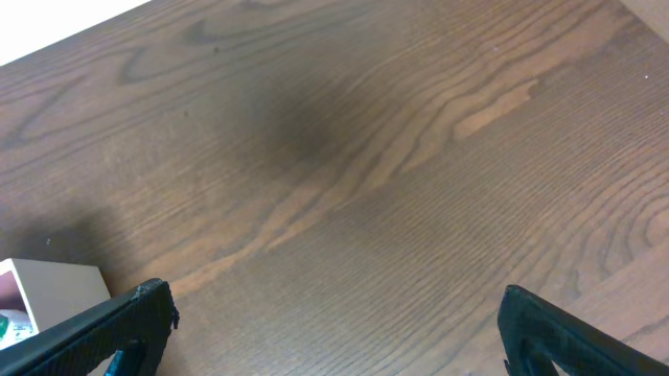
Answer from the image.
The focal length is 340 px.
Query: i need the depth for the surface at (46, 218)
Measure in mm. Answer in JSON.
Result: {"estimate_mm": 337}
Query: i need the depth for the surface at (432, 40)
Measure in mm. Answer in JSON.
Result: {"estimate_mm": 395}
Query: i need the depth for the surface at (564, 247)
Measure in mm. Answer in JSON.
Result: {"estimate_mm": 319}
